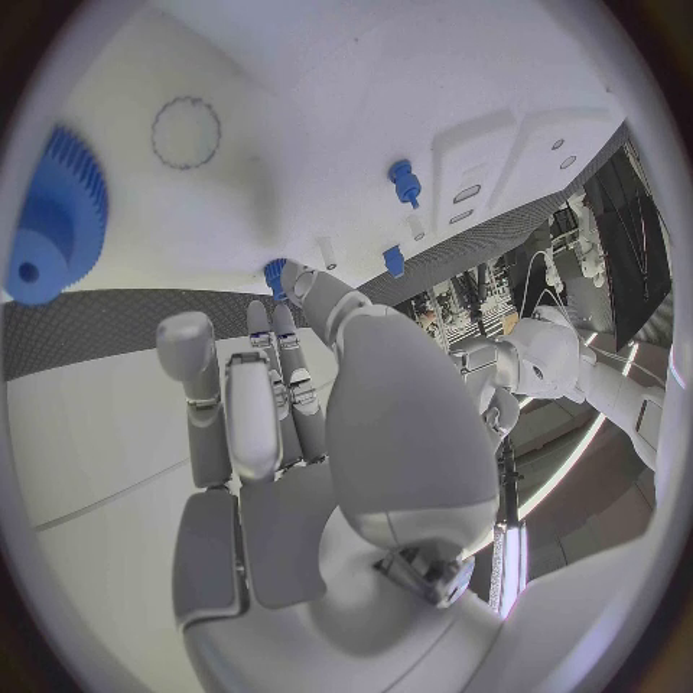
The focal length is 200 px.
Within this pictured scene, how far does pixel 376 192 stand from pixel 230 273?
105 millimetres

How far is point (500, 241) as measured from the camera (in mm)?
336

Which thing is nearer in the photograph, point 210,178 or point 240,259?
point 210,178

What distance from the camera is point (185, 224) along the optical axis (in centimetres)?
6.7

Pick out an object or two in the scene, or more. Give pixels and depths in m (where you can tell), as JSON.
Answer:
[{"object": "blue gear", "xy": [58, 210]}, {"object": "blue peg", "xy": [275, 270]}, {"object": "board", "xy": [332, 132], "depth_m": 0.059}]

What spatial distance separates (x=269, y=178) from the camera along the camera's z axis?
0.069 meters

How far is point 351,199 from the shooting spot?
10.3 cm

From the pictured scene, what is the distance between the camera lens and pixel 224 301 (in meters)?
0.157

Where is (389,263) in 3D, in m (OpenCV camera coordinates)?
(0.052, -0.070, 0.194)

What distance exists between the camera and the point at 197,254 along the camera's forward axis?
0.089 m

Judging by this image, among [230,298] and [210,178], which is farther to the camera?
[230,298]

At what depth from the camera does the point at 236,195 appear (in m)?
0.069

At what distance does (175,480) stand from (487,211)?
1033mm

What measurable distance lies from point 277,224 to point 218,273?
0.168 ft

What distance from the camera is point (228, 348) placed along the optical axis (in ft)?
2.550

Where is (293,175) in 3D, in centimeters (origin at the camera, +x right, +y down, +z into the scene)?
(-2.0, -6.1, 7.3)

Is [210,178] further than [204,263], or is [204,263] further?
[204,263]

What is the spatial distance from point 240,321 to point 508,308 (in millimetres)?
3988
